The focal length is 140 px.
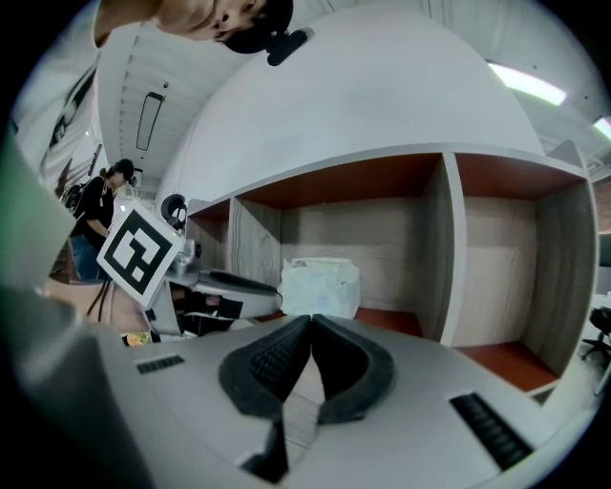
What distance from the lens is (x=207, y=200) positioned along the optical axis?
0.595m

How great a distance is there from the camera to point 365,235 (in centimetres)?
25.4

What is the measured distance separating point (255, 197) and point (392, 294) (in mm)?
300

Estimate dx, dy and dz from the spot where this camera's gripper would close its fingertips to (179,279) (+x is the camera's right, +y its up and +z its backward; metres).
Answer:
(-0.117, 0.018, -0.002)

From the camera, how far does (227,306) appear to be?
0.123 meters

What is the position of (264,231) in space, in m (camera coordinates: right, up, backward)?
(-0.095, 0.024, -0.305)

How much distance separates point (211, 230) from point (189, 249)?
39.5 centimetres

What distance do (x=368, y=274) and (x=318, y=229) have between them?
133mm

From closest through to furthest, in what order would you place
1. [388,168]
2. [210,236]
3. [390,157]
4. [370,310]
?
[390,157] → [388,168] → [370,310] → [210,236]

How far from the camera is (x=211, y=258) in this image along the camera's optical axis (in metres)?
0.466

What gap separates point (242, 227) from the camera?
253mm

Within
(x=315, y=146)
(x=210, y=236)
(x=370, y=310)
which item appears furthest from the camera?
(x=210, y=236)

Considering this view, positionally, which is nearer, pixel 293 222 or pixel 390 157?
pixel 390 157

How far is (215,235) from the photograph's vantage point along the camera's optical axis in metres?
0.478

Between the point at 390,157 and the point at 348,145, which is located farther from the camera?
the point at 348,145

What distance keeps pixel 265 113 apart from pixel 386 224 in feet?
1.883

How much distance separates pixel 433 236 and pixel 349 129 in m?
0.278

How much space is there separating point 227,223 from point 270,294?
421mm

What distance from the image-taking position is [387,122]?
0.742 ft

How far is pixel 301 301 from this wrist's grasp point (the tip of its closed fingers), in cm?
7.9

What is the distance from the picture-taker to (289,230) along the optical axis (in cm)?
33.8

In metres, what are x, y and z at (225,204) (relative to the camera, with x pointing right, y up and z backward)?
(-0.183, 0.084, -0.289)

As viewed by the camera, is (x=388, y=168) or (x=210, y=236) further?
(x=210, y=236)

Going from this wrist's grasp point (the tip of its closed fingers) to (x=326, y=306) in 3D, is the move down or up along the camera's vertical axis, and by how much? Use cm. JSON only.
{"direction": "down", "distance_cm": 2.6}

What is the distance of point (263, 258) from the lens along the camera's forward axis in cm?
30.2

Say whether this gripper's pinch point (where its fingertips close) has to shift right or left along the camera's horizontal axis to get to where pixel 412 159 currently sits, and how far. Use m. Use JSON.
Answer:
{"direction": "right", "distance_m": 0.110}

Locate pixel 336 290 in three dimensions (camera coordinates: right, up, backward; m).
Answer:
(0.034, -0.059, -0.171)
